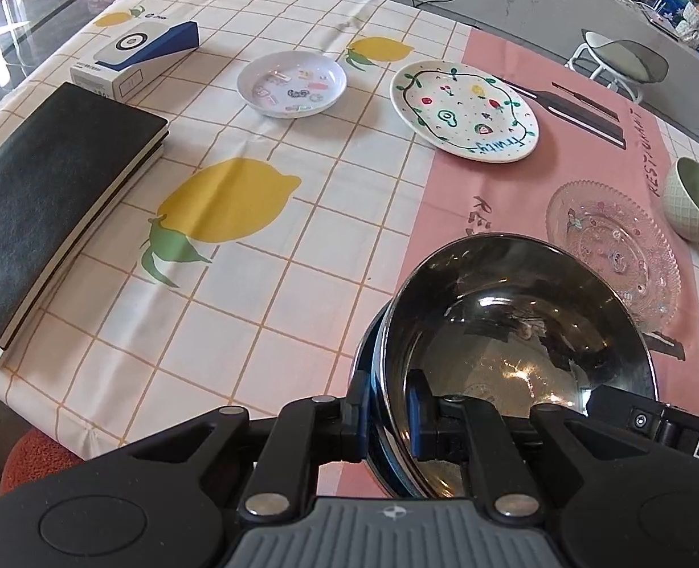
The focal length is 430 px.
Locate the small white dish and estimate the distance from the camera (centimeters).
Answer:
[292,83], 35.0 centimeters

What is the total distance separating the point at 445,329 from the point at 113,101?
312 mm

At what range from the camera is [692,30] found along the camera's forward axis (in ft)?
3.21

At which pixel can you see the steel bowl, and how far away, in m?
[511, 348], 0.181 m

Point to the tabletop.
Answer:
(289, 298)

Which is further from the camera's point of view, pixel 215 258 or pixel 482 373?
pixel 215 258

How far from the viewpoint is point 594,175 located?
360mm

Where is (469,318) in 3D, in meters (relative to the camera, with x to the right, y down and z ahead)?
(0.052, 0.015, 0.179)

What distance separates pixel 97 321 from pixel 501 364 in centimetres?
23.5

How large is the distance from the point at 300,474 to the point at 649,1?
1962 millimetres

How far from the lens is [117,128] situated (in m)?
0.28

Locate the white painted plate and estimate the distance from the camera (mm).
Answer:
[462,113], 360 mm

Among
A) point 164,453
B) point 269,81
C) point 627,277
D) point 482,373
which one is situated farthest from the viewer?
point 269,81

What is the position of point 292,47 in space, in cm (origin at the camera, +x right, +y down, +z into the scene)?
(-6.4, -24.3, 38.8)

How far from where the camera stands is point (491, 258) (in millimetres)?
172

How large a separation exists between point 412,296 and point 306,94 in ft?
0.86

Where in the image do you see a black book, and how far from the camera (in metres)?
[32,200], 0.241 metres

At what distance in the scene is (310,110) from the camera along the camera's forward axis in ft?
1.05

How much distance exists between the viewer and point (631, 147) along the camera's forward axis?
398 mm

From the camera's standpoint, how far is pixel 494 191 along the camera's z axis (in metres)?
0.32

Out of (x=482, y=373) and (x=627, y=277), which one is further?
(x=627, y=277)

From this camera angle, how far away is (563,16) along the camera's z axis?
112.4 centimetres
